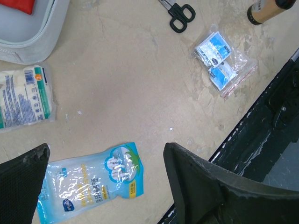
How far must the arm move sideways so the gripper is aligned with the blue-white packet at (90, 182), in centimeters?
left: 3.9

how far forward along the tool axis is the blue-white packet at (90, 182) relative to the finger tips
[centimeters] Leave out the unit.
5.0

